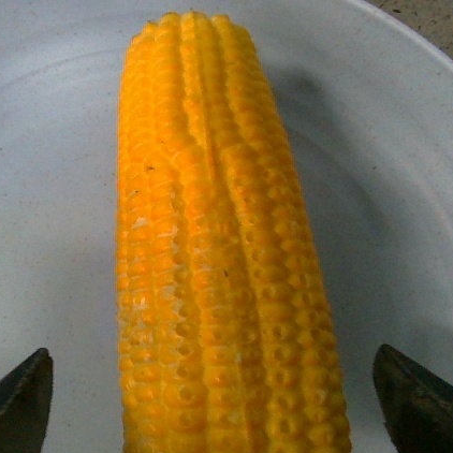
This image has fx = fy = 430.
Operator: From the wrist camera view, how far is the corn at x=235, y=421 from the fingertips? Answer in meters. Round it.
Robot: 0.02 metres
